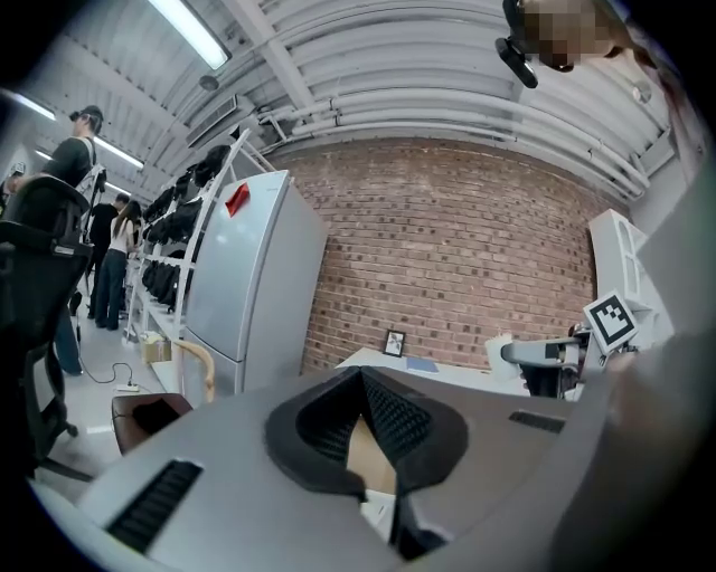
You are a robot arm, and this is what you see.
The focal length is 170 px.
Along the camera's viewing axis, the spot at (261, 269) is 64 cm out.
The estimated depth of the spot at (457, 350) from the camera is 89 cm.
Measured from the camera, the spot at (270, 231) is 64 cm away.
